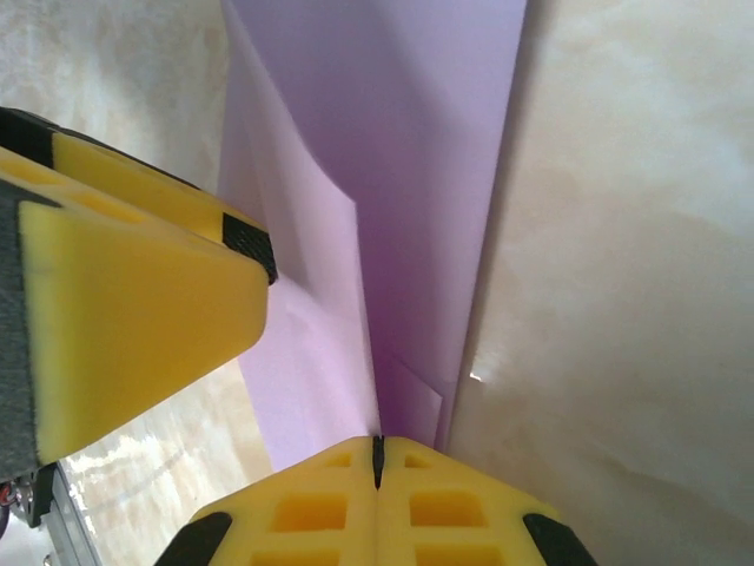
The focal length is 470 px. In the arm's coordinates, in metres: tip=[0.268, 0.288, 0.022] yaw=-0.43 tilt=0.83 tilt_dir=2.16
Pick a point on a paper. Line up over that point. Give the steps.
Paper: pixel (365, 112)
Spot straight below the gripper: (412, 448)
Offset right in the image: about -0.012 m
Offset up in the image: about 0.074 m
Image right, in the arm's axes = (cos(yaw), sin(yaw)) = (cos(-0.43), sin(-0.43)) = (0.909, -0.417)
Image up, in the arm's axes = (-sin(yaw), cos(yaw)) = (0.417, 0.909)
Move = offset right * image right + offset up * image up = -0.012 * (0.909, -0.417) + 0.074 * (0.417, 0.909) = (0.020, 0.072) m
Target = tip + move = (0.268, 0.288) + (0.020, 0.072) = (0.288, 0.360) m
Length of the move = sqrt(0.020^2 + 0.072^2) = 0.075 m
Lined up before moving (within 0.02 m)? 0.075 >= 0.02, so no
